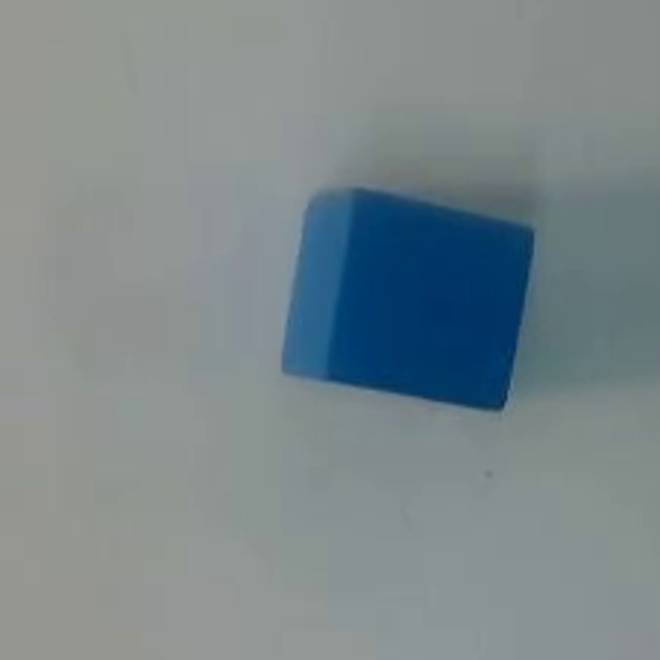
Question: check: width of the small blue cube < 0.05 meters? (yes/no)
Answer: yes

